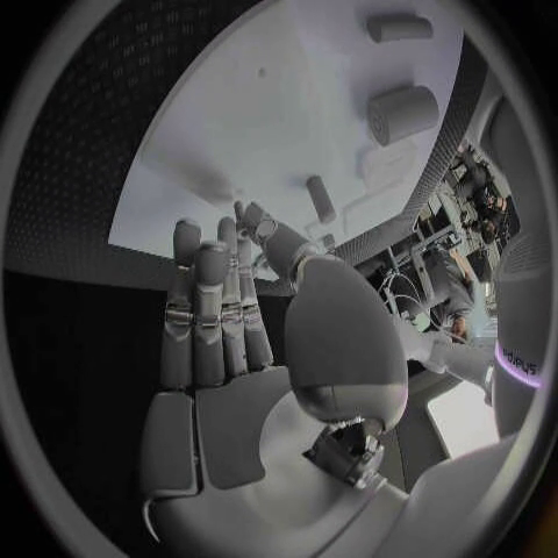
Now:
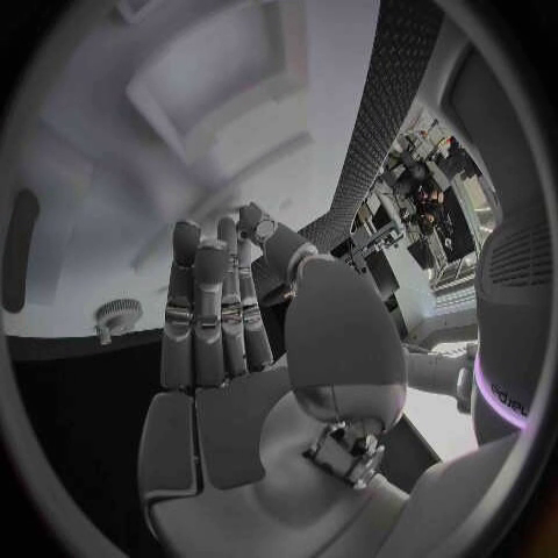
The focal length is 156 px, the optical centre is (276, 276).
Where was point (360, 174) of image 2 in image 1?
[424, 190]
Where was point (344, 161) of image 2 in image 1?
[415, 184]
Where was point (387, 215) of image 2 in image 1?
[447, 217]
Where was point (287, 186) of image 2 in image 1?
[387, 198]
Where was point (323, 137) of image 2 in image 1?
[408, 177]
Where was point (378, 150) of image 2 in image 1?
[436, 176]
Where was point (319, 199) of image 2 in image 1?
[398, 205]
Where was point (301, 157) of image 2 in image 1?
[397, 186]
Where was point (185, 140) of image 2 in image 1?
[364, 178]
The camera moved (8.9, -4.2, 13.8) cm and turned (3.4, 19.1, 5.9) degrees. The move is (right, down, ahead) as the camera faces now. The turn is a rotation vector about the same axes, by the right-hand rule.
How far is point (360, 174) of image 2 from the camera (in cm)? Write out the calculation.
Match in image 1: (424, 190)
Lens distortion: too large to triangulate
Estimated depth ≈ 20.3 cm
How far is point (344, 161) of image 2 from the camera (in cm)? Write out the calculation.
Match in image 1: (415, 184)
Lens distortion: too large to triangulate
Estimated depth ≈ 15.4 cm
